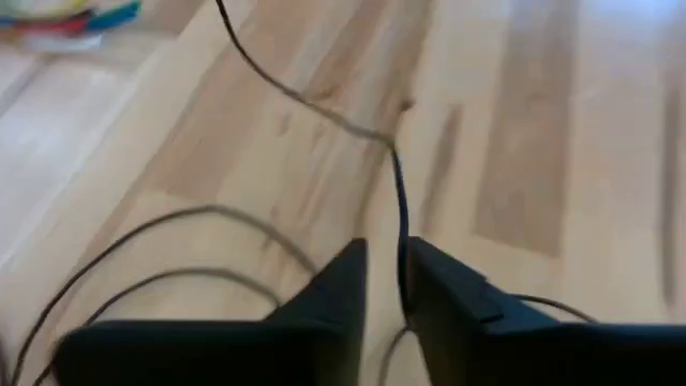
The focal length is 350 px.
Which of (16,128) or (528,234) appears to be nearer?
(528,234)

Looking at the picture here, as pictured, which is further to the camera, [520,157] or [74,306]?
[520,157]

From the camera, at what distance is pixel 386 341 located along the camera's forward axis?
157 mm

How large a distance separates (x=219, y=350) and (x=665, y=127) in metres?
0.269

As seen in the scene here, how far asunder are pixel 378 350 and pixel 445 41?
0.202 metres

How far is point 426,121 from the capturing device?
21.0 centimetres

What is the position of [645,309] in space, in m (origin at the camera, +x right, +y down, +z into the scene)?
(0.139, 0.052, 0.159)

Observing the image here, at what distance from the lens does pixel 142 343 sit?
0.035m

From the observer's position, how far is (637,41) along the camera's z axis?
0.235m

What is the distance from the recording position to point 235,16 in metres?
0.256

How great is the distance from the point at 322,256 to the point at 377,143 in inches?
2.93

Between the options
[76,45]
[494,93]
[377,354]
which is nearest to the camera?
[377,354]

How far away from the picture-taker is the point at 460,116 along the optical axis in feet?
0.691

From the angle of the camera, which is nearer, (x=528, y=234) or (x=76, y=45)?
(x=528, y=234)

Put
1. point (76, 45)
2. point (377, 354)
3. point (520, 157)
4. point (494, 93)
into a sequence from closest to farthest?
point (377, 354) → point (520, 157) → point (494, 93) → point (76, 45)

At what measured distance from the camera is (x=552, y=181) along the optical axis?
19.0 centimetres

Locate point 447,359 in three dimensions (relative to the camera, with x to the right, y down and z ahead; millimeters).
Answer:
(20, 32, 69)

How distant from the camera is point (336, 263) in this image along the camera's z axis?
0.274 ft

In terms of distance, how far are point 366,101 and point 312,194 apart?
72 mm

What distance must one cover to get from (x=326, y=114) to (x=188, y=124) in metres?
0.085

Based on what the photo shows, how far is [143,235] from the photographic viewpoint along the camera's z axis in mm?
182

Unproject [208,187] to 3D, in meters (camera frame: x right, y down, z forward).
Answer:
(-0.077, -0.005, 0.193)

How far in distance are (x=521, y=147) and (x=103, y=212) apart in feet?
0.779
